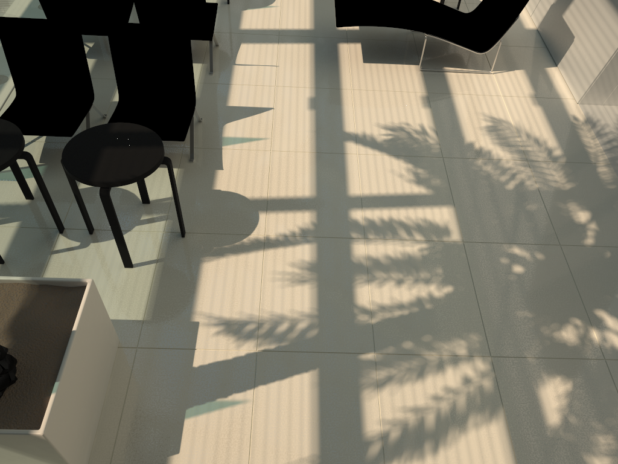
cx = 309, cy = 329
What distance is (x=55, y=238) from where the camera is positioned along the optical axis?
4181 mm

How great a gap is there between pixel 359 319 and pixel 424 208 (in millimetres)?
1384

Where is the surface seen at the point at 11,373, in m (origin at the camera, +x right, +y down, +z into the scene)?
(-1.53, 0.22, 2.71)

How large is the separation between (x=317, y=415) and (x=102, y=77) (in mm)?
4526

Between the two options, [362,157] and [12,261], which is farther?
[362,157]

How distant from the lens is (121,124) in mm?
3821

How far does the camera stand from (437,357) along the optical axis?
368cm

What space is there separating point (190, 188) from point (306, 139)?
1.27 metres

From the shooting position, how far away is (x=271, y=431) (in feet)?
10.8

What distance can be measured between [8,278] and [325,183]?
2.71 metres

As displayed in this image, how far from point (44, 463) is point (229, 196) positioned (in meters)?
2.66

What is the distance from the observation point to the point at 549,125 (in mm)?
5428

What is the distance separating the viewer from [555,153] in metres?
5.16

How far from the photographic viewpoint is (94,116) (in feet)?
17.0

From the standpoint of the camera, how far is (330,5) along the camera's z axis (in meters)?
6.84

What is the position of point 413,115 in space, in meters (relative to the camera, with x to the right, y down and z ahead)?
(1.07, -2.22, 5.43)

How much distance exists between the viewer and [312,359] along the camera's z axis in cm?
362

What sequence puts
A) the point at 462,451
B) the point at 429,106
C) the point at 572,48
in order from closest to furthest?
the point at 462,451, the point at 429,106, the point at 572,48

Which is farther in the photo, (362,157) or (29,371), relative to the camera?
(362,157)

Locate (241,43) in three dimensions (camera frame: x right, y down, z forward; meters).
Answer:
(-0.79, -3.34, 6.14)

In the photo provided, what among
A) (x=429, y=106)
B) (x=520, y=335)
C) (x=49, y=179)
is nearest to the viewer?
(x=520, y=335)

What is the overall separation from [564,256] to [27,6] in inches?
236

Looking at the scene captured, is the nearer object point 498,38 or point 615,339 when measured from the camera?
point 615,339
